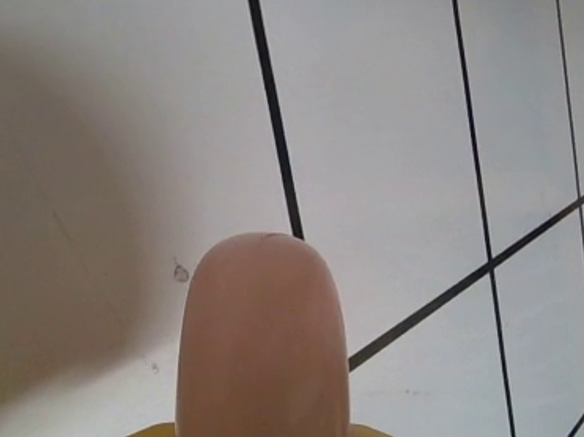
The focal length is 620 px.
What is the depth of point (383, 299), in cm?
17.9
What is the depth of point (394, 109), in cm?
18.4
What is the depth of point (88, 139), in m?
0.11
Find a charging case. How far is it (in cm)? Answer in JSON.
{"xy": [265, 387], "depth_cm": 6.7}
